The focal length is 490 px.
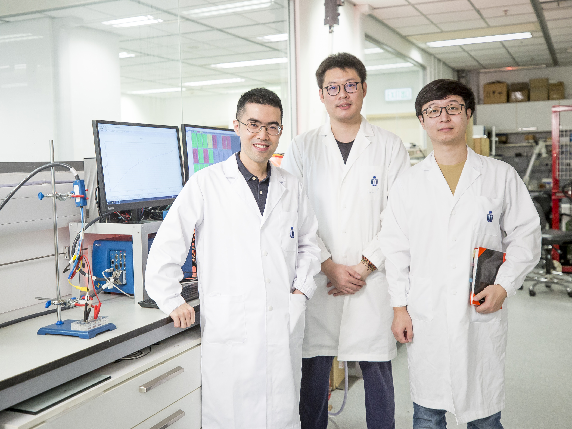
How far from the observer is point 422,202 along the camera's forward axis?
163 cm

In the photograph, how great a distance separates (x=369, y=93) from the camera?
6.63 m

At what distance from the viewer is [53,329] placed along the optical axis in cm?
129

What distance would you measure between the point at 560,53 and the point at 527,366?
624 centimetres

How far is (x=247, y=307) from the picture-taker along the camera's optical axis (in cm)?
147

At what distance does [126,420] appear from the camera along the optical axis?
126cm

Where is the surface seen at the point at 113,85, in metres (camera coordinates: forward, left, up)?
(2.54, 0.89, 0.67)

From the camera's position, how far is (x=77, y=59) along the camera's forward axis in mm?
2363

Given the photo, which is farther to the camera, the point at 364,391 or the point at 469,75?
the point at 469,75

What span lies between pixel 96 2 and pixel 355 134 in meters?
1.56

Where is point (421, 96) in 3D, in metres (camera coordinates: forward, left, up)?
(1.66, -0.46, 0.40)

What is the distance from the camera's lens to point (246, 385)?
146 cm

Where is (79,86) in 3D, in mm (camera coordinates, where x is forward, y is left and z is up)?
(2334, 988, 610)

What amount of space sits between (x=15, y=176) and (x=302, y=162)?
3.42 ft

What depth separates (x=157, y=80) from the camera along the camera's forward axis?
9.23 feet

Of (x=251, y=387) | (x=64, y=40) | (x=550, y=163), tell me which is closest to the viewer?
(x=251, y=387)

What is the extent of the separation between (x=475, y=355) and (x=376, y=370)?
0.42 metres

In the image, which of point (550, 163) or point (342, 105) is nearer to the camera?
point (342, 105)

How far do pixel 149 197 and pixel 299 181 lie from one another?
1.82ft

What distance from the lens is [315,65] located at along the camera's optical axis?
4114 mm

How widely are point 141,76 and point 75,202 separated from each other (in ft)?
4.87

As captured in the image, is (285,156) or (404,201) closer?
(404,201)

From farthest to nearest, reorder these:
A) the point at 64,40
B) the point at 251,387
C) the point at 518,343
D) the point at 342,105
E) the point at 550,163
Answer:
the point at 550,163 > the point at 518,343 > the point at 64,40 > the point at 342,105 > the point at 251,387
